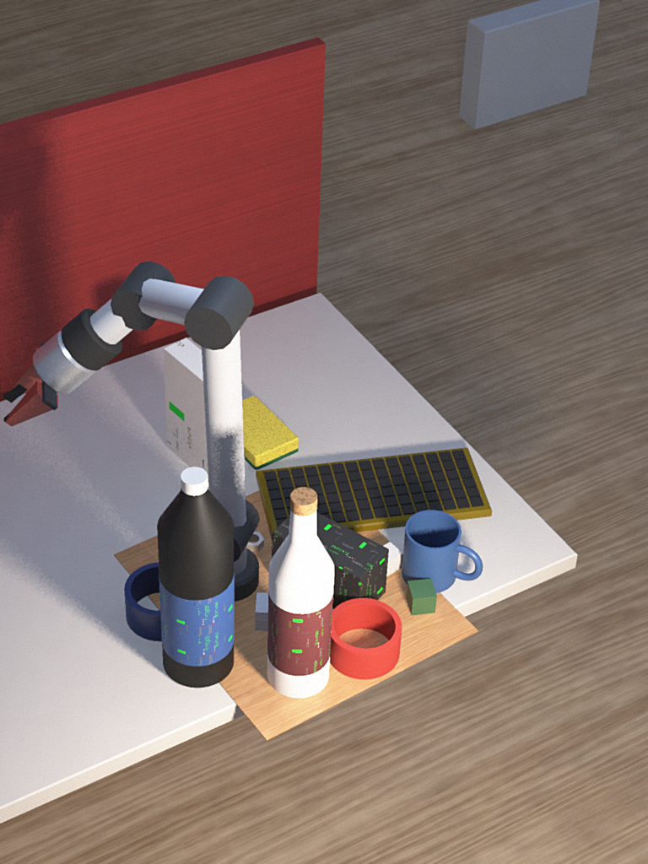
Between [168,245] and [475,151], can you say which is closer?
[168,245]

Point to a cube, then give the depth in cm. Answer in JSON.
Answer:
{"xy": [421, 596], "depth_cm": 224.3}

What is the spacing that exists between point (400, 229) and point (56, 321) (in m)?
1.603

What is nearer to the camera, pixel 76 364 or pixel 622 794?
pixel 76 364

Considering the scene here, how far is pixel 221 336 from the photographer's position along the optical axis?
1.986 m

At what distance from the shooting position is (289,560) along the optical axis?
79.61 inches

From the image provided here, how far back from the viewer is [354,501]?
2.390 m

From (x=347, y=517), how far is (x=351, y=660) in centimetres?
26.6

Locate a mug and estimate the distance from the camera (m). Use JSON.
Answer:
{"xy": [435, 550], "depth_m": 2.238}

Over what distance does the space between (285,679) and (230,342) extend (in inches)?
16.58

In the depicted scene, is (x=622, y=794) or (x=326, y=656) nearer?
(x=326, y=656)

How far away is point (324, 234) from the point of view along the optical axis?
4.003m

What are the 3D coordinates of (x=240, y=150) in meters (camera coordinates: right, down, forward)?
(-0.119, -0.404, 2.550)

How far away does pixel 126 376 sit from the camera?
2.601 meters

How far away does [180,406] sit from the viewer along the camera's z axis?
7.878 ft

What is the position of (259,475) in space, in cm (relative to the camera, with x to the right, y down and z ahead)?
(-8.8, 5.9, 242.8)

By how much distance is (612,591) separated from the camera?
3.197 metres

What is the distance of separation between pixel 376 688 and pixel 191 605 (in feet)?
3.297

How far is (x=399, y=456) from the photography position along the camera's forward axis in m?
2.465
